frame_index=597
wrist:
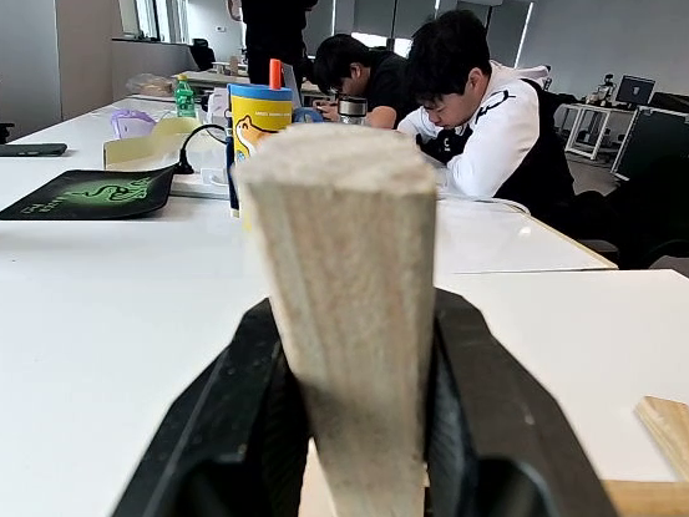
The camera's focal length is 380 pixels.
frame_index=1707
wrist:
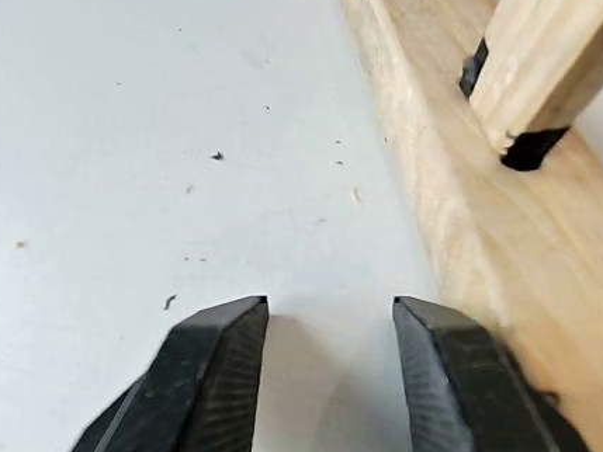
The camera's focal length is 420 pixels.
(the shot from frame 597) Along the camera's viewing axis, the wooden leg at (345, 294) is 0.06 m out.
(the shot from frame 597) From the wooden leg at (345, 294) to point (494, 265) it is 0.54 m.
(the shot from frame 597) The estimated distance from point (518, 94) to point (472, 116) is 0.12 m.
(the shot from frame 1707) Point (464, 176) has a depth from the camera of 0.09 m.
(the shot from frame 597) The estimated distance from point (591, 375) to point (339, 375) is 0.38 m.
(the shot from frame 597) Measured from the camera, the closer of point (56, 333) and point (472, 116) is point (56, 333).
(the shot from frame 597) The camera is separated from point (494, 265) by 0.55 m.
